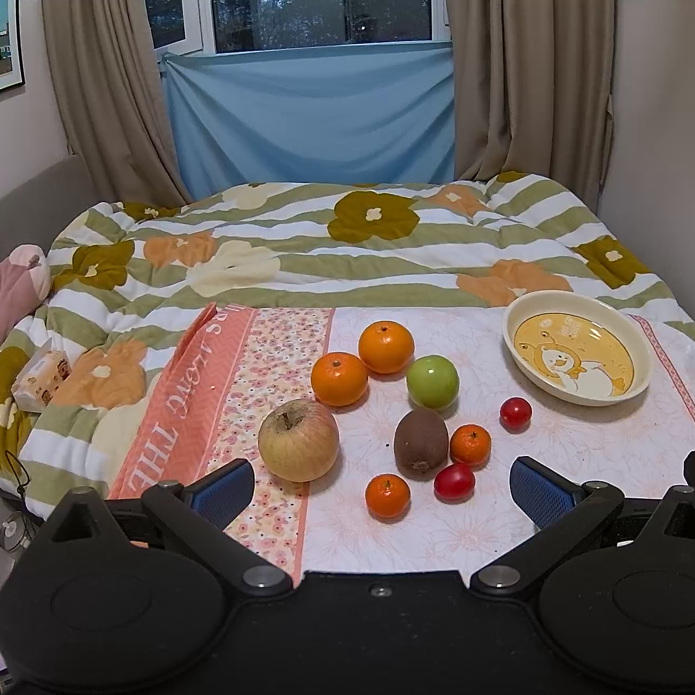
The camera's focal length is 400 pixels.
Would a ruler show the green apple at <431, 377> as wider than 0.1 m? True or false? false
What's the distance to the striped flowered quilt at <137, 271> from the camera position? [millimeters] 927 mm.
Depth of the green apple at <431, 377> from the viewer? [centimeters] The depth is 37.7 cm.
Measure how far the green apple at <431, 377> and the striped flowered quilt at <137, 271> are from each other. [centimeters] Somewhere around 94.7 cm.
